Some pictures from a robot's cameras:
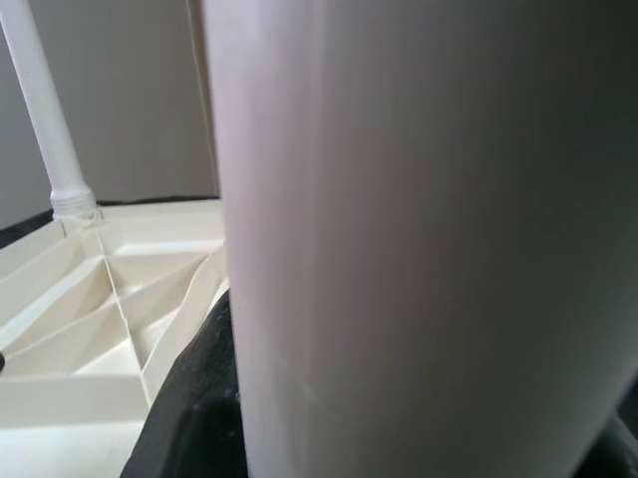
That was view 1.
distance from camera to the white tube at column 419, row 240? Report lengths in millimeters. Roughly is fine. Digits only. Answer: 57
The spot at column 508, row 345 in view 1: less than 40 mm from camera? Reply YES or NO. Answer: NO
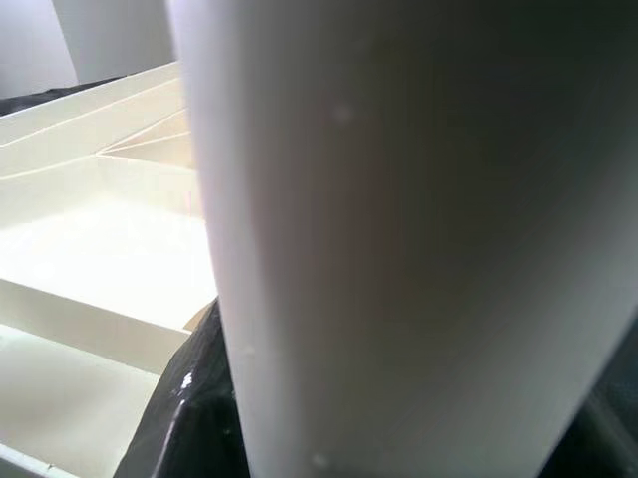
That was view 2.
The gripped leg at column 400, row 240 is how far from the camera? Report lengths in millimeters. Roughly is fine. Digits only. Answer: 51
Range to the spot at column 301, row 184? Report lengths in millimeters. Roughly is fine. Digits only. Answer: 52
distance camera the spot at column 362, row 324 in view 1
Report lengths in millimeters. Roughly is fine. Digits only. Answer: 62
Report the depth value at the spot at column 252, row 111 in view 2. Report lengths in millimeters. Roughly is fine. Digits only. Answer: 51
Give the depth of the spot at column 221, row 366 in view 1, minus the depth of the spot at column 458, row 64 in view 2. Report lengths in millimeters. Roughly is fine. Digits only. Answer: 28
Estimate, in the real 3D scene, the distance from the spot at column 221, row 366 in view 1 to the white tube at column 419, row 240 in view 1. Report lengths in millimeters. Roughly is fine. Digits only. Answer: 41
